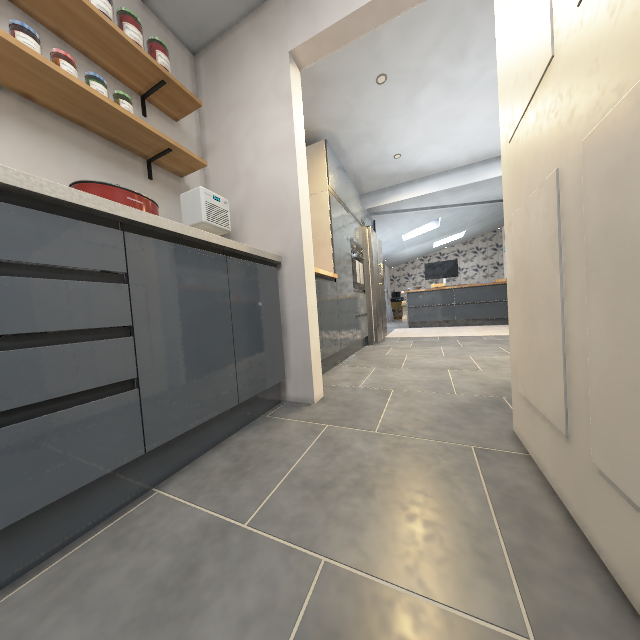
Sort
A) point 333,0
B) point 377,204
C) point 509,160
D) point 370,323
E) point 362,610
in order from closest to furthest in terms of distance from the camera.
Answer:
point 362,610 < point 509,160 < point 333,0 < point 370,323 < point 377,204

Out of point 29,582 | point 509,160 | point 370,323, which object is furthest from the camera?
point 370,323

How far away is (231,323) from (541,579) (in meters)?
1.152

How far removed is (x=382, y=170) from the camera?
3197mm

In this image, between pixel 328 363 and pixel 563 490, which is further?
pixel 328 363

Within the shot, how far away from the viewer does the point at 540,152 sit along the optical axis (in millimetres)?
629

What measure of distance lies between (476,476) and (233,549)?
72.2 cm

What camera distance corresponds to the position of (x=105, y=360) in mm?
656

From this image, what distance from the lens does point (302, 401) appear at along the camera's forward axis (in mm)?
1456

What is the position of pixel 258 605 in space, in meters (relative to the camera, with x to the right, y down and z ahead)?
(-0.117, 0.545, 0.450)

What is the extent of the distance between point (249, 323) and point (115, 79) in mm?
1436

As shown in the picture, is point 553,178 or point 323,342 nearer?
point 553,178

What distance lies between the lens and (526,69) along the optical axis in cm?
67.3

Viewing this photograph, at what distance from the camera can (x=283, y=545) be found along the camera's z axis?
564 mm

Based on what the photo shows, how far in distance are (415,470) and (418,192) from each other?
375.8cm

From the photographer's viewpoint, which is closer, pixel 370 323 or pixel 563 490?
pixel 563 490

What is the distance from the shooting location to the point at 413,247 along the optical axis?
7.597 metres

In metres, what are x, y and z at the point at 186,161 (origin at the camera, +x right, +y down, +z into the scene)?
(-0.773, -0.918, 1.366)

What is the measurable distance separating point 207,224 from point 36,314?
90.2 cm

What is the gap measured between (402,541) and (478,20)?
283.2 centimetres

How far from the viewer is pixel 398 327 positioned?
611.3cm

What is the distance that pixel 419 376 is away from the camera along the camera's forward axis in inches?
71.38

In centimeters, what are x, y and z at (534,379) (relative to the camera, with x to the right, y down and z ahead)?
(66.8, 18.5, 73.5)
